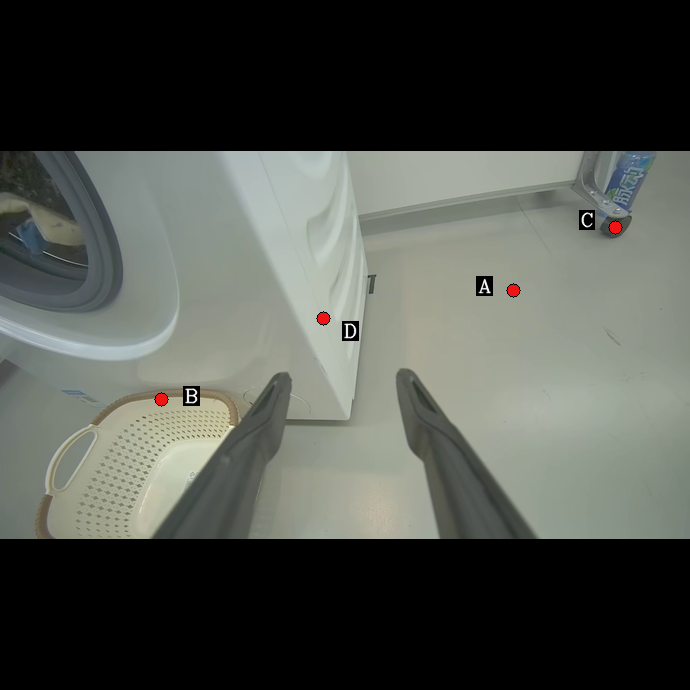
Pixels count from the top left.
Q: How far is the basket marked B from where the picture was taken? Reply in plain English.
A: That's 17.1 inches.
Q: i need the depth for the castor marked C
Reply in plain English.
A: Roughly 22.3 inches.
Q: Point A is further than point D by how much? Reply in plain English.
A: About 9.0 inches.
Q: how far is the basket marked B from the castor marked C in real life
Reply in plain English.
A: Roughly 39.1 inches.
